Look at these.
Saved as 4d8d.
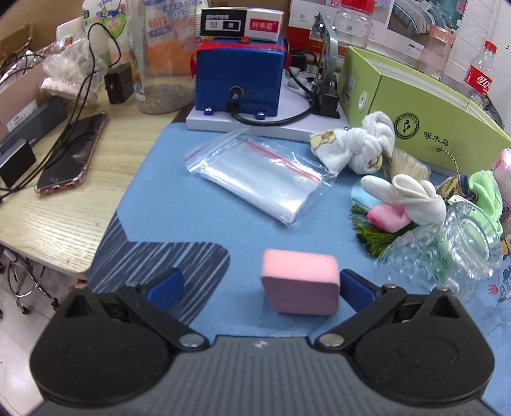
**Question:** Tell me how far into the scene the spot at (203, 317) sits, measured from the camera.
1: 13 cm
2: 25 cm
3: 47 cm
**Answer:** 1

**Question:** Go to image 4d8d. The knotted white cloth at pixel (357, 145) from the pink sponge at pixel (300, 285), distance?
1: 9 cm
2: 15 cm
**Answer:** 2

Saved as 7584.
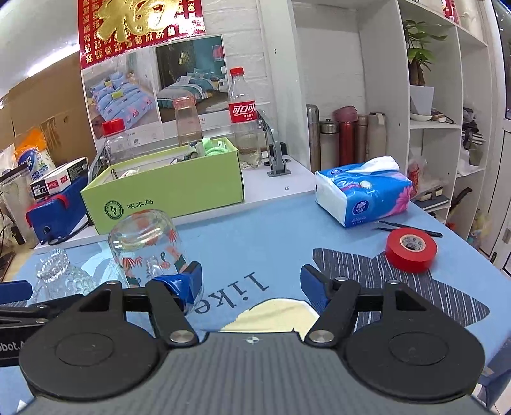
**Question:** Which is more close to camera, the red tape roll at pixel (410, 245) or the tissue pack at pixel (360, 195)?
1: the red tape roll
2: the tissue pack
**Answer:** 1

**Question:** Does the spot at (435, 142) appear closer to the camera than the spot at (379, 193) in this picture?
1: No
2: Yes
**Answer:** 1

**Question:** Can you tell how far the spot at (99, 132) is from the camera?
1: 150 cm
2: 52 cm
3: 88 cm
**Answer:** 2

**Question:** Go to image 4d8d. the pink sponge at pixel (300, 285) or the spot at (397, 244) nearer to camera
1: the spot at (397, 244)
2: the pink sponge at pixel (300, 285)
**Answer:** 2

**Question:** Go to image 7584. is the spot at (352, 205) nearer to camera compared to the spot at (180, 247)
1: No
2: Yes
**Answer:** 1

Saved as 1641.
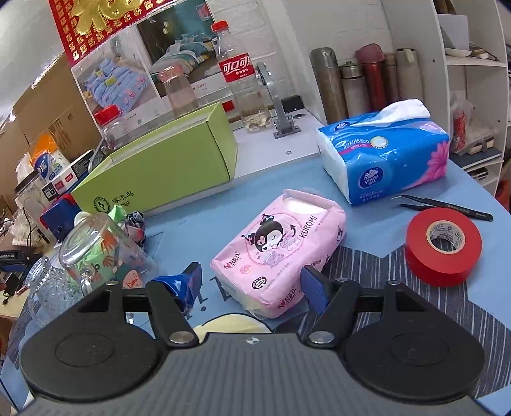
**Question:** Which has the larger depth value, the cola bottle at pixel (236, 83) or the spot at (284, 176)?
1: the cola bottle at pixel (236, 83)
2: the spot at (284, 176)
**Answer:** 1

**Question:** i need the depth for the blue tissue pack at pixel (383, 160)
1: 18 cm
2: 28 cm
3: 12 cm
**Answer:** 1

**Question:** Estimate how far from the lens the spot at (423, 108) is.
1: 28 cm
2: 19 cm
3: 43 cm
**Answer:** 2

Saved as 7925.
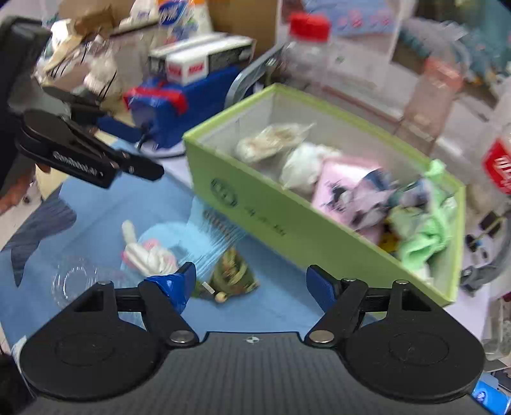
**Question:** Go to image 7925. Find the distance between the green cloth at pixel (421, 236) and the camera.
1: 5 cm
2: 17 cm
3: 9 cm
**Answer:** 2

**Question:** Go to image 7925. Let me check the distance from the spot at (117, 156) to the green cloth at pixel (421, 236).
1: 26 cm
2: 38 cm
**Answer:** 1

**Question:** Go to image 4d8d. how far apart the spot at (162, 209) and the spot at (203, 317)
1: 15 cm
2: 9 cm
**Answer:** 2

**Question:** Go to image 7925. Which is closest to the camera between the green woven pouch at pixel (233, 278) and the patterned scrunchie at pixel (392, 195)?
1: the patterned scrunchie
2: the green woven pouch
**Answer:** 1

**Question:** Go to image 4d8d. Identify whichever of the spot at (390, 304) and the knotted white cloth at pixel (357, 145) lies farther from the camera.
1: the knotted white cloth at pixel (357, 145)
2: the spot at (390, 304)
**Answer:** 1

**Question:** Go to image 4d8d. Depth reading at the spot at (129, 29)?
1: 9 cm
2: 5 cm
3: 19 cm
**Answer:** 3

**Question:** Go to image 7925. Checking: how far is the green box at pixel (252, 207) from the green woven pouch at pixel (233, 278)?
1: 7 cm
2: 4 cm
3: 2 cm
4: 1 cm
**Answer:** 1

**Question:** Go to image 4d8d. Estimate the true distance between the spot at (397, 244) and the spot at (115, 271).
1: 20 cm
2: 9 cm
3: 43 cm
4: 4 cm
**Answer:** 1

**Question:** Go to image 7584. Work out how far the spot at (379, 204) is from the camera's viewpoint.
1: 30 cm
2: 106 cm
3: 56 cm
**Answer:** 1

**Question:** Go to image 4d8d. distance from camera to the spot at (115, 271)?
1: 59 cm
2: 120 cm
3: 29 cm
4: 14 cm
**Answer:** 4

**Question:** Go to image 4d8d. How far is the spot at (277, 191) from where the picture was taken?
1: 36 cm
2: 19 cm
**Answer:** 2

